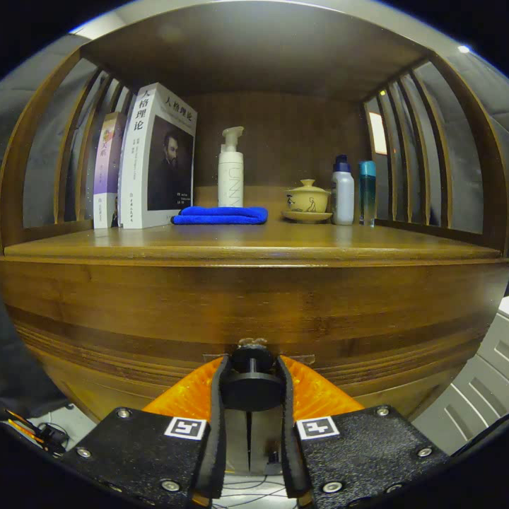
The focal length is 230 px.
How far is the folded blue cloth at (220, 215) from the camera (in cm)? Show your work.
True size: about 13.8 cm
Edges: (175, 216), (267, 215)
Apparent size = sqrt((267 - 175)^2 + (216 - 215)^2) = 92 px
Distance = focal length * true size / apparent size = 230 * 13.8 / 92 = 34.5 cm
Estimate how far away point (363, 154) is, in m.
0.438
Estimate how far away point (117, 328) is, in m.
0.148
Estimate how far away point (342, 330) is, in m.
0.144
